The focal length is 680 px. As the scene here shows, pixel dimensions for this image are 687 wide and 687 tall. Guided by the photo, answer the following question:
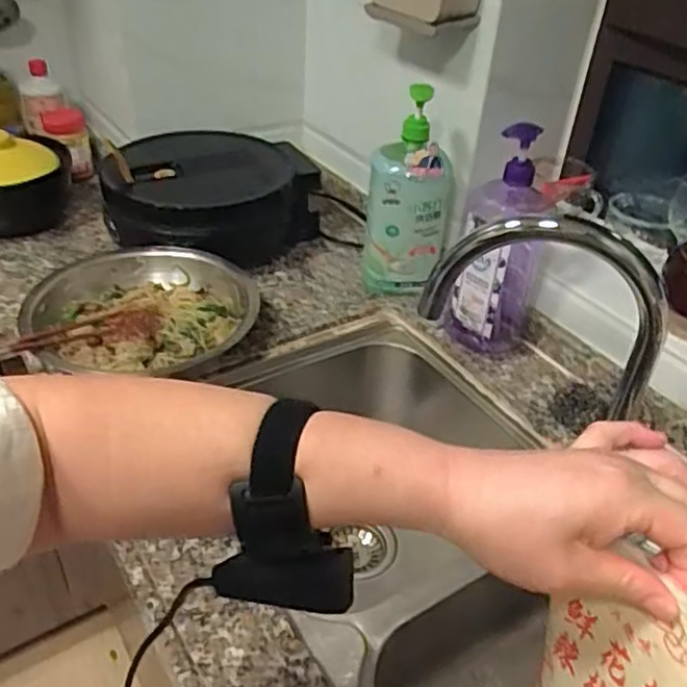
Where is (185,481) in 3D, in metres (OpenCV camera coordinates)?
(-0.073, 0.064, 0.316)

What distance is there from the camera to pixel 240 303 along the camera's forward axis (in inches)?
35.34

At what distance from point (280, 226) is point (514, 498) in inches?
32.19

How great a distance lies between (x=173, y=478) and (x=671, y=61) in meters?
1.04

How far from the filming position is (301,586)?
0.34 m

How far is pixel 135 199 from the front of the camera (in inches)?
38.22

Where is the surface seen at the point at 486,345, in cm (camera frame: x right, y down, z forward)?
(19.8, 0.2, 94.3)

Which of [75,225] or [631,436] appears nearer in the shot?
[631,436]

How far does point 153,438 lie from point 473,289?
0.63m

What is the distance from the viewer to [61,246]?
3.602 ft

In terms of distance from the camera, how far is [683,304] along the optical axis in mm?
791

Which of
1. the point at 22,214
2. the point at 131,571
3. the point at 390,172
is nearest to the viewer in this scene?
the point at 131,571

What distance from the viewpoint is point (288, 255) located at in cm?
109.1

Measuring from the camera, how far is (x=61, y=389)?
1.071ft

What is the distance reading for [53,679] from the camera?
1.38 meters

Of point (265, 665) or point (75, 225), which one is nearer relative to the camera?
point (265, 665)

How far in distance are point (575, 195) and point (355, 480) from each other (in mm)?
841

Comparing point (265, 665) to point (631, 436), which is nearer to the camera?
point (631, 436)

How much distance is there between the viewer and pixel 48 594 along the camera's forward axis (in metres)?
1.26

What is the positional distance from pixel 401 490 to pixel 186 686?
1.113 ft

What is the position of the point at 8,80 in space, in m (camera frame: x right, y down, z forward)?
(-0.633, -0.497, 1.289)

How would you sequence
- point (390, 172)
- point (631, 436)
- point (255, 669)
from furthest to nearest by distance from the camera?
point (390, 172) → point (255, 669) → point (631, 436)

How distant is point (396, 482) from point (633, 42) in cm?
94.0
